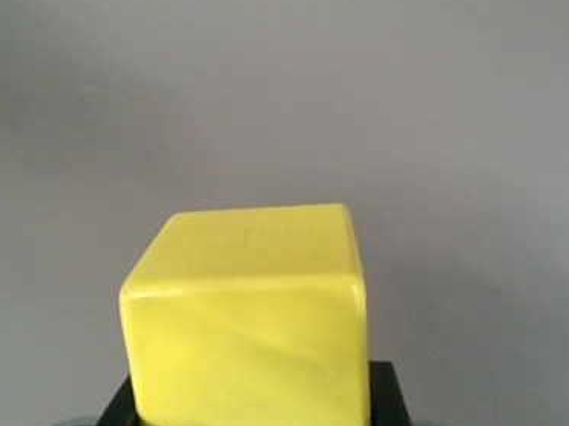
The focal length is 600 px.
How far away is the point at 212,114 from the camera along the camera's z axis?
0.314 meters

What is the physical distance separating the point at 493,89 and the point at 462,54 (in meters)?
0.024

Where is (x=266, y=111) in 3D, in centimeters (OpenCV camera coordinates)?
(-0.9, -5.4, 31.0)

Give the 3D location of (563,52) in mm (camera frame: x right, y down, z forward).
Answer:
(139, -80, 284)

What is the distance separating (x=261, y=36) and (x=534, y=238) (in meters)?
0.179

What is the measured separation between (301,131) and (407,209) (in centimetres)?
7.0

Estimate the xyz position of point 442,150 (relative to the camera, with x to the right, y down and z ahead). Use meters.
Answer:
(0.082, -0.033, 0.305)

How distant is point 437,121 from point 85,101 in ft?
0.616

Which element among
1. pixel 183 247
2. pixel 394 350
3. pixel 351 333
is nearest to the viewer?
pixel 351 333

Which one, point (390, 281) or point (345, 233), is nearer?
point (345, 233)

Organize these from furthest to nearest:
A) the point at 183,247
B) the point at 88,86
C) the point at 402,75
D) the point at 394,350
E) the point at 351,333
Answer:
1. the point at 394,350
2. the point at 88,86
3. the point at 402,75
4. the point at 183,247
5. the point at 351,333

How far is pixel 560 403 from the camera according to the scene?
33.8cm

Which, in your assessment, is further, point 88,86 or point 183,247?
point 88,86

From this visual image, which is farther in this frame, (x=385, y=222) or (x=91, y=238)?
(x=91, y=238)

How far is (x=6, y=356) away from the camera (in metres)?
0.372

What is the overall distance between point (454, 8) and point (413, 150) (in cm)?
7.4

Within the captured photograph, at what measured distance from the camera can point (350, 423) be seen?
12.6 cm

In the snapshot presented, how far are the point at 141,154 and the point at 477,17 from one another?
189mm

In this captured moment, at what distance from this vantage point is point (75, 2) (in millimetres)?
306

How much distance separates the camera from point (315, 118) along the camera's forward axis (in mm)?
308

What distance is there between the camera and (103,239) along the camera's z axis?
342 mm

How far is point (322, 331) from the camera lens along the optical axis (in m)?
0.120

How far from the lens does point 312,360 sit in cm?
12.2
